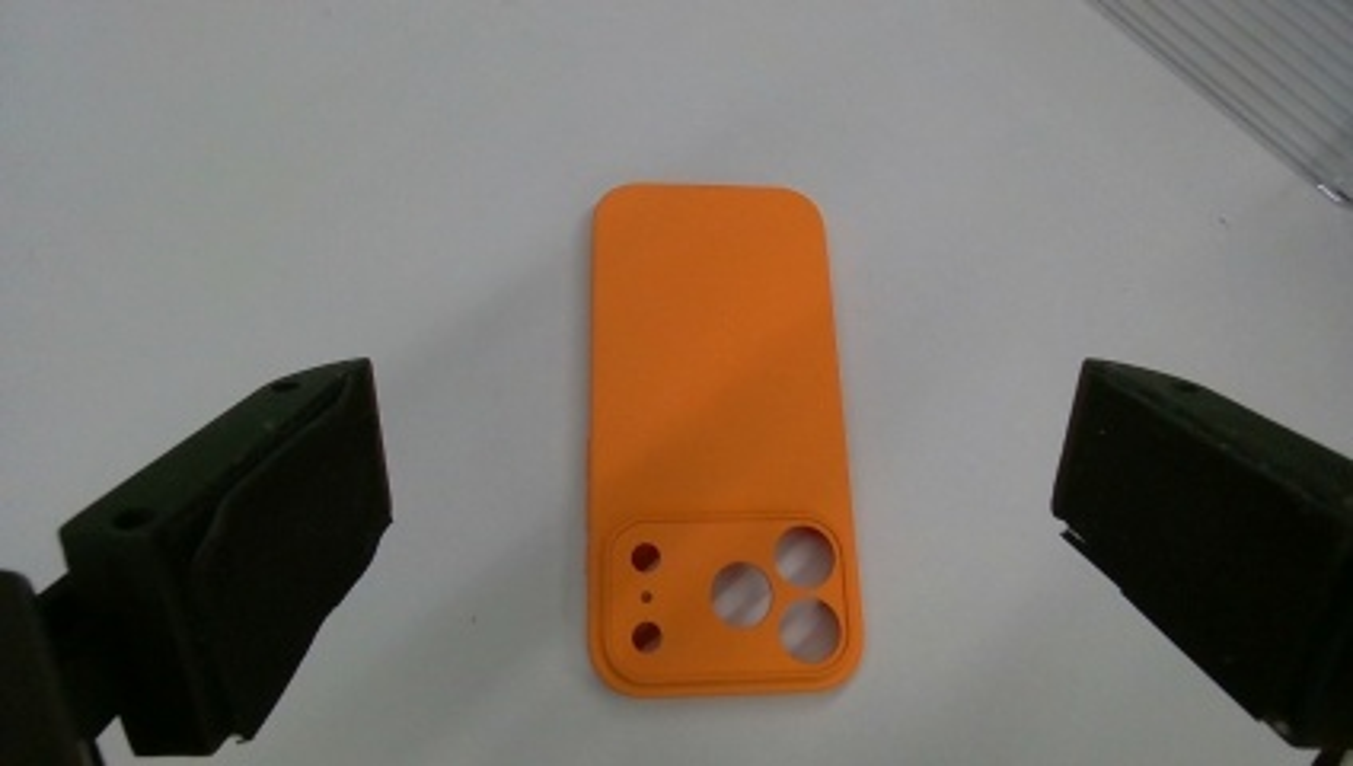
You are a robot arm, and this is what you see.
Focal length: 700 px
<question>I need the width of the orange case seen at <719, 397>. I need it in cm.</question>
<answer>7.5</answer>
<question>What length does the orange case seen at <719, 397> have in cm?</question>
<answer>15.1</answer>
<question>What depth would a depth sensor at the camera report for the orange case seen at <719, 397> in cm?</question>
<answer>20.4</answer>
